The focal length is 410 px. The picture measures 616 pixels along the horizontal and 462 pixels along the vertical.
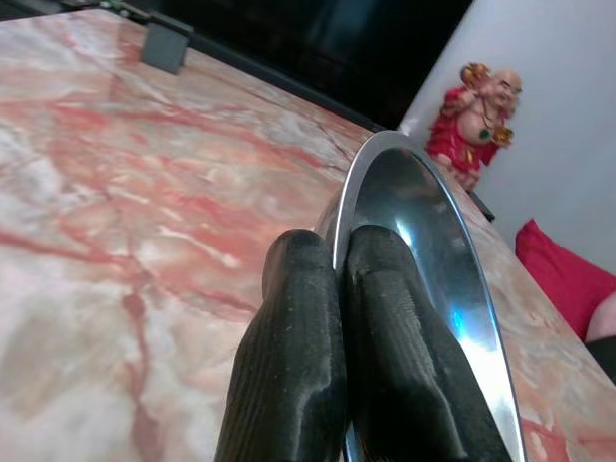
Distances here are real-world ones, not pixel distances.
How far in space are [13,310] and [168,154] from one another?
0.256m

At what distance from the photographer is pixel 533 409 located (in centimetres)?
37.3

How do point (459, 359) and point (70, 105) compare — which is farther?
point (70, 105)

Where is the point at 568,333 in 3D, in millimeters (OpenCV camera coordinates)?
(344, 136, 544)

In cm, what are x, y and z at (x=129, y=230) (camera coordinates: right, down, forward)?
(-14.0, 0.0, 32.2)

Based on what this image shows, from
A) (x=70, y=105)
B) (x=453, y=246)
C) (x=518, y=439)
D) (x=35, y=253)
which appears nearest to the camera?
(x=518, y=439)

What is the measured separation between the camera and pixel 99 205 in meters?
0.331

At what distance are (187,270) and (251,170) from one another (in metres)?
0.221

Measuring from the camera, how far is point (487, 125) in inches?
58.84

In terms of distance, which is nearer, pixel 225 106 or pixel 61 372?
pixel 61 372

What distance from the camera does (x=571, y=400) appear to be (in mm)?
414

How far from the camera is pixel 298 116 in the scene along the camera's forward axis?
80.5 cm

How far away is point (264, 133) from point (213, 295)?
0.389m

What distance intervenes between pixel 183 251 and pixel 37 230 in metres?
0.100

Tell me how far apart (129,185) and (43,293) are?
14.9 centimetres

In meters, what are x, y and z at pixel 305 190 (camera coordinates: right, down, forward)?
(-0.003, -0.052, 0.530)

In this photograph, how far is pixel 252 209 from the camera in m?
0.433

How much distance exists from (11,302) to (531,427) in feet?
1.304

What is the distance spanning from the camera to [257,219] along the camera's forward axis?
419 mm

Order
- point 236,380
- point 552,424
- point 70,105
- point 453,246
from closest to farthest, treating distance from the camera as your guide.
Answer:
point 236,380
point 453,246
point 552,424
point 70,105

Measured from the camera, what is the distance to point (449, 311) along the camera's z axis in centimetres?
21.7

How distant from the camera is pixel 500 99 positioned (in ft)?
4.827

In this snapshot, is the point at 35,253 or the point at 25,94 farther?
the point at 25,94
